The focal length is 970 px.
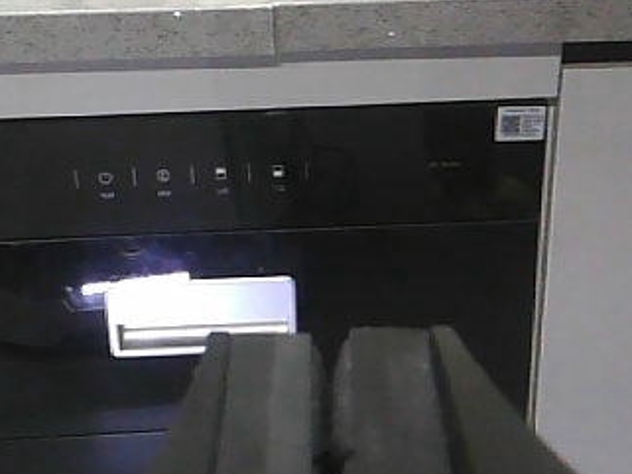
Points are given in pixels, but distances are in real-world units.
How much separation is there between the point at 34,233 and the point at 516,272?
1.350 ft

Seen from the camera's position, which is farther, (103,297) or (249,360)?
(103,297)

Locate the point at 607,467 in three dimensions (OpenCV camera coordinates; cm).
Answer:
(27.5, 21.6, 95.4)

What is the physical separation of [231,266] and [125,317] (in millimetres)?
106

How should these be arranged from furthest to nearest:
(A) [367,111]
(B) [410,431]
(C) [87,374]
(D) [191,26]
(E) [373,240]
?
(C) [87,374]
(E) [373,240]
(A) [367,111]
(D) [191,26]
(B) [410,431]

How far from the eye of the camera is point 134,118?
0.785 meters

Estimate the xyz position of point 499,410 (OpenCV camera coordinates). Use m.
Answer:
(0.018, 0.017, 0.097)

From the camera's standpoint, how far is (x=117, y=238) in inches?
32.88

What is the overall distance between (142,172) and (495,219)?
0.976 feet

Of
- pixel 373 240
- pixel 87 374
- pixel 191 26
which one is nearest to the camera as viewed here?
pixel 191 26

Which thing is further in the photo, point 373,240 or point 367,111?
point 373,240

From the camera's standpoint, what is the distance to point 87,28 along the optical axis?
0.733 m

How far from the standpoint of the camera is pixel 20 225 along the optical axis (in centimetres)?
82.7

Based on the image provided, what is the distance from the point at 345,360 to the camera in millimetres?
109

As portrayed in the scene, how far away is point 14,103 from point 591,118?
1.509 ft

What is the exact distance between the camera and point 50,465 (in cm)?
94.4

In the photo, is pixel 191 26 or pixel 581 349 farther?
pixel 581 349

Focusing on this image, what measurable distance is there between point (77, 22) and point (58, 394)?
0.354 metres

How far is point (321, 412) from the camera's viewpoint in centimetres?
10.1

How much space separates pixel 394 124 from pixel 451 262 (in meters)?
0.138

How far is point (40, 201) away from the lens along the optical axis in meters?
0.817

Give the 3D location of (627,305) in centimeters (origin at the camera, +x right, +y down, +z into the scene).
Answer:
(27.3, 6.0, 86.9)

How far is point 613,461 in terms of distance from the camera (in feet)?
3.120
